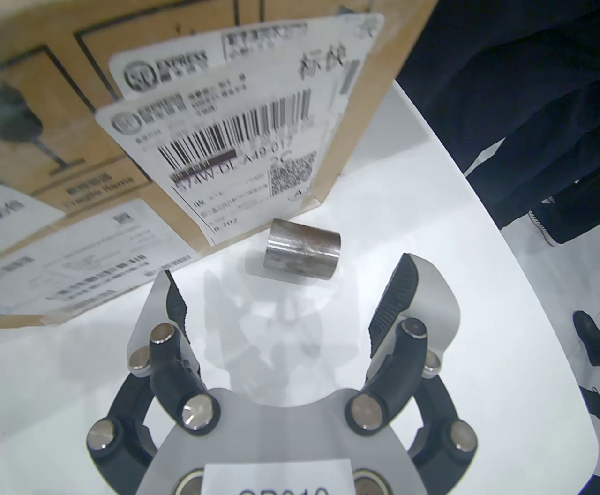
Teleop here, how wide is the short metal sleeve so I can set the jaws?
4.9 centimetres

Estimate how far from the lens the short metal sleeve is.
14.9 centimetres

